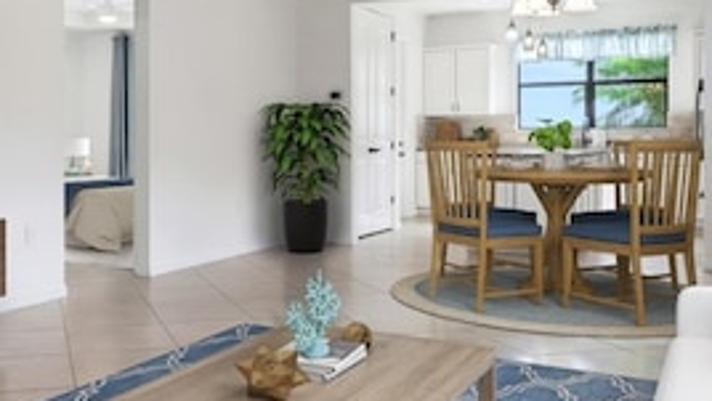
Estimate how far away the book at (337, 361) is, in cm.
236.5
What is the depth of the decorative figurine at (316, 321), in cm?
241.4
